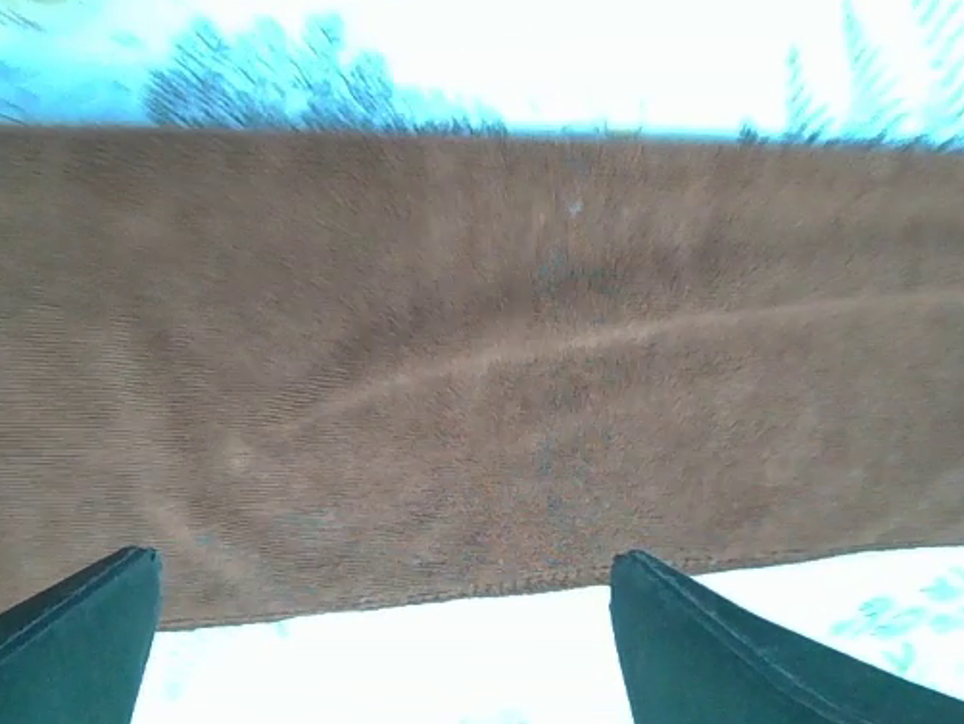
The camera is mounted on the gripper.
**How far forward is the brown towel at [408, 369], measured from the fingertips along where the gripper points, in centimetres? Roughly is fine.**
About 9 centimetres.

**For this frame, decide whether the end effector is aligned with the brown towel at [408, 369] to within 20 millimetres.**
Nope.

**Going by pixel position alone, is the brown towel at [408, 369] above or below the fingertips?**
Above.

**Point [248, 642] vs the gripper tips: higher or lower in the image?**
Lower.

